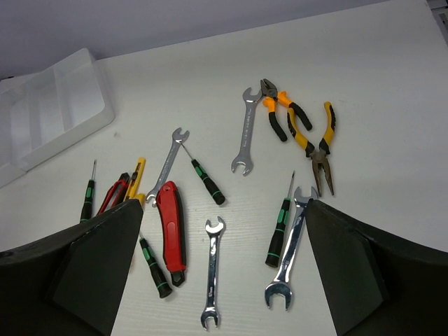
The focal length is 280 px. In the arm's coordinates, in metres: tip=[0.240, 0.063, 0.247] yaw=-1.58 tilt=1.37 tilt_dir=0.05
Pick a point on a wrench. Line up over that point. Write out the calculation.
Wrench: at (289, 245)
Going straight down, the gripper lands at: (275, 272)
Error right in the image ~ 0.022 m
Error up in the image ~ 0.033 m
Image right, in the arm's axes = (cos(yaw), sin(yaw)) = (cos(-1.58), sin(-1.58)) = (-0.009, -1.000)
Image up, in the arm's axes = (-sin(yaw), cos(yaw)) = (1.000, -0.009)
Move = error right * image right + error up * image up = 0.022 * (-0.009, -1.000) + 0.033 * (1.000, -0.009) = (0.033, -0.022) m
Goal = tip + move = (0.240, 0.063) + (0.033, -0.022) = (0.273, 0.041) m
Distance to move = sqrt(0.033**2 + (-0.022)**2) = 0.040 m
Lined up already (within 0.02 m)? 0.040 >= 0.02, so no
